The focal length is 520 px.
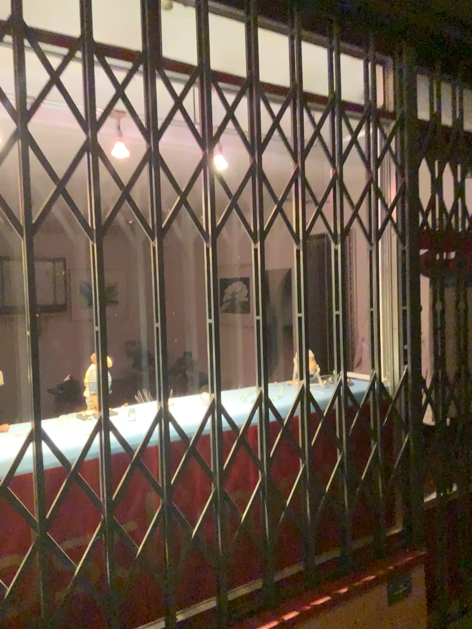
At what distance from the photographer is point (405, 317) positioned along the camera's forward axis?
75.2 inches

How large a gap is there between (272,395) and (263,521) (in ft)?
1.24

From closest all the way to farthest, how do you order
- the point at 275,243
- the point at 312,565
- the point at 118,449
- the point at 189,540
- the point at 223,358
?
the point at 118,449 < the point at 189,540 < the point at 312,565 < the point at 275,243 < the point at 223,358

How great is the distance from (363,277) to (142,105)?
1.88 m

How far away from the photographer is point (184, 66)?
1377mm

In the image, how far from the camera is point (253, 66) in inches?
61.3

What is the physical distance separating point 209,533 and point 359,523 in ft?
1.98

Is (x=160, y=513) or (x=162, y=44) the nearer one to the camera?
(x=160, y=513)

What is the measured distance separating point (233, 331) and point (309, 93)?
2.60 m

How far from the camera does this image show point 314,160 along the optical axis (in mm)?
2561

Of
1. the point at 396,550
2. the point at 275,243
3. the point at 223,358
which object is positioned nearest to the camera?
the point at 396,550

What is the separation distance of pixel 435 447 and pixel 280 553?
721 mm

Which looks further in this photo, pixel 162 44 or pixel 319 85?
pixel 319 85

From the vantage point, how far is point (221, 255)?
4.20m

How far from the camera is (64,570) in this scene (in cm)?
121

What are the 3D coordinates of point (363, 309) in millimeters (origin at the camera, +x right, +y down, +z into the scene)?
(728, 11, 2967)

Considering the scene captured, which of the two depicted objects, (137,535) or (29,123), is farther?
(29,123)

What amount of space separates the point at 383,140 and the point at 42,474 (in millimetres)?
1476

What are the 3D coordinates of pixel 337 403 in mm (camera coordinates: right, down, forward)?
(332, 311, 1710)

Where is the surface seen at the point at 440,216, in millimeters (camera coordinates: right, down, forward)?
(736, -328, 1884)

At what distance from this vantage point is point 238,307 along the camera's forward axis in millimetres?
4234

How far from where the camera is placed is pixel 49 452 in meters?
1.22

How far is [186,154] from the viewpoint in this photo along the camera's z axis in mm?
2346
